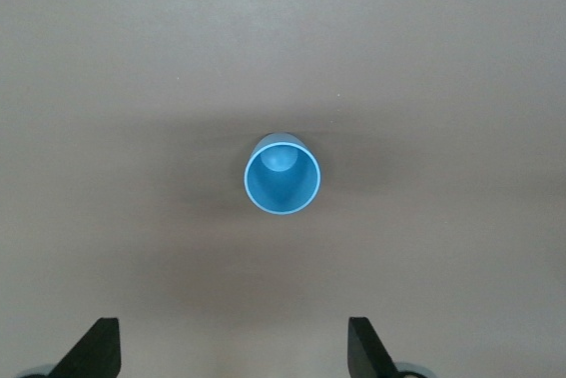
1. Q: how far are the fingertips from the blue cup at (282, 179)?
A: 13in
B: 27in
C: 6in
A
